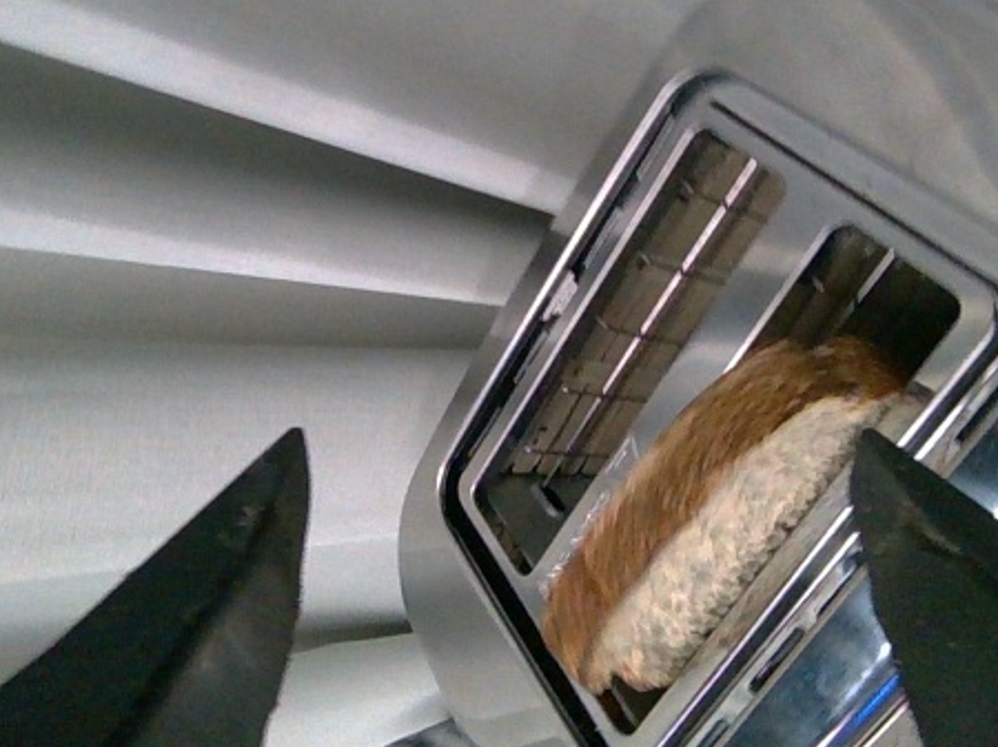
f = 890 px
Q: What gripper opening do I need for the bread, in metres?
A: around 0.037 m
